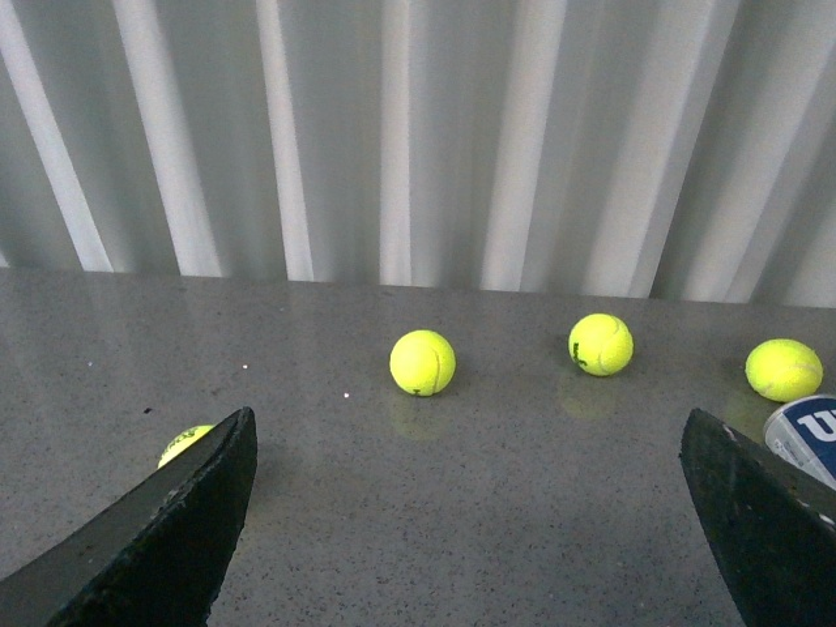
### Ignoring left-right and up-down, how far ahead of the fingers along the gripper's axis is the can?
22.8 centimeters

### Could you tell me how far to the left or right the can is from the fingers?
right 29.0 centimeters

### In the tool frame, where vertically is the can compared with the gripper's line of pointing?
down 20.7 centimeters

